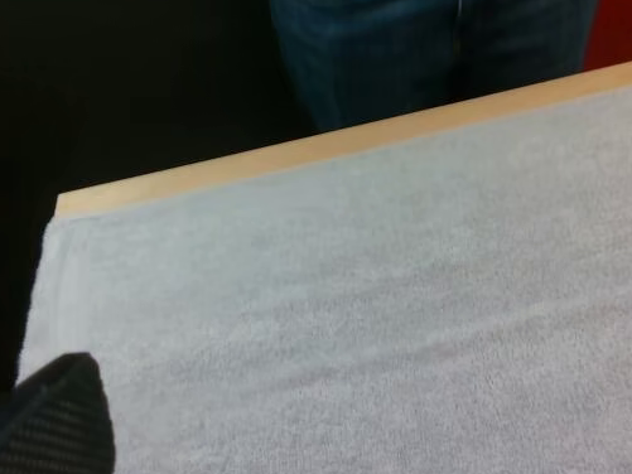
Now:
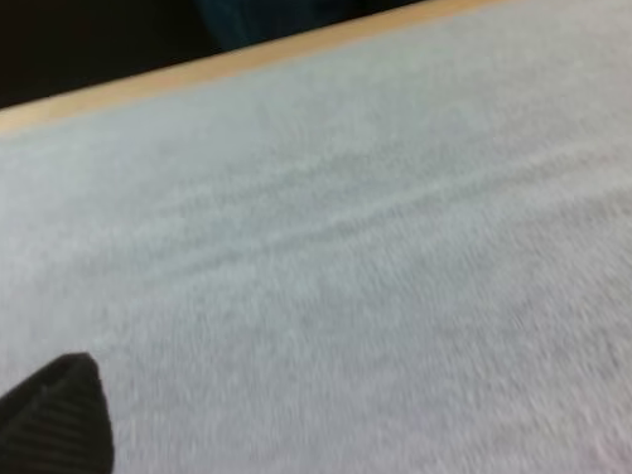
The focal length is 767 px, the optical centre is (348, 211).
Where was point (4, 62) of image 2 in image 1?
[103, 121]
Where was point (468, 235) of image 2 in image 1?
[573, 370]
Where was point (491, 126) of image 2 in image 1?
[596, 241]
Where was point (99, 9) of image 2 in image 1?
[196, 73]
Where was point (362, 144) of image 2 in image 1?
[460, 251]
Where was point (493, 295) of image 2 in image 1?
[601, 447]
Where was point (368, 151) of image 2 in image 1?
[467, 261]
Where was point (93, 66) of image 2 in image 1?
[187, 126]
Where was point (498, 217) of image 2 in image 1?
[606, 352]
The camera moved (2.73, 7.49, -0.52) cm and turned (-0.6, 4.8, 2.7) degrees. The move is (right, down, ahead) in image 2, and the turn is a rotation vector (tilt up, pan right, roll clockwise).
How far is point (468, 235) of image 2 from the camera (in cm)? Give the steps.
Same point in image 1: (573, 370)
Lens distortion: small
With the camera's turn undone = (573, 370) rotated by (0.6, -4.8, -2.7) degrees = (511, 349)
Shift in y = 349 - 235 = 114 px
Pixels from centre = 349 - 211 = 138 px
Depth = (focal length * move down - pixels from centre * move ahead) / shift = (767 * 7.49 - 138 * (-0.52)) / 114 = (5744.83 - (-71.76)) / 114 = 5816.59 / 114 = 51.0 cm
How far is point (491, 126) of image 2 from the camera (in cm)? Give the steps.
Same point in image 1: (596, 241)
Lens distortion: small
With the camera's turn undone = (596, 241) rotated by (0.6, -4.8, -2.7) degrees = (528, 222)
Shift in y = 222 - 126 = 96 px
Pixels from centre = 222 - 211 = 11 px
Depth = (focal length * move down - pixels from centre * move ahead) / shift = (767 * 7.49 - 11 * (-0.52)) / 96 = (5744.83 - (-5.72)) / 96 = 5750.55 / 96 = 59.9 cm
